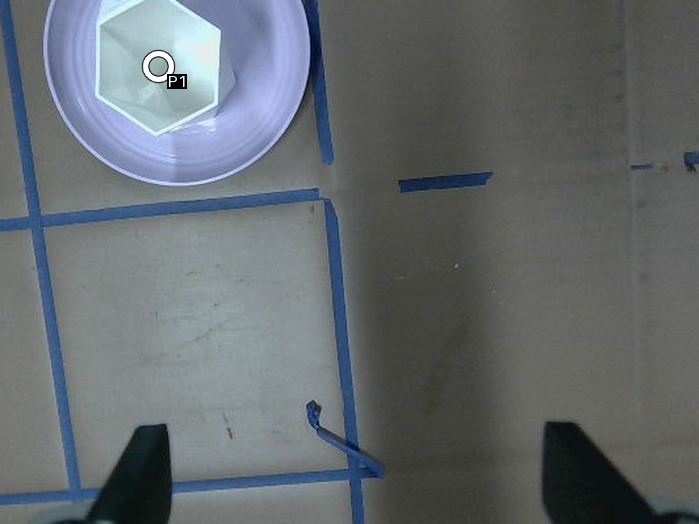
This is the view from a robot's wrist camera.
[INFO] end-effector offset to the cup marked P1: left: 0.130m; up: 0.135m; forward: 0.320m
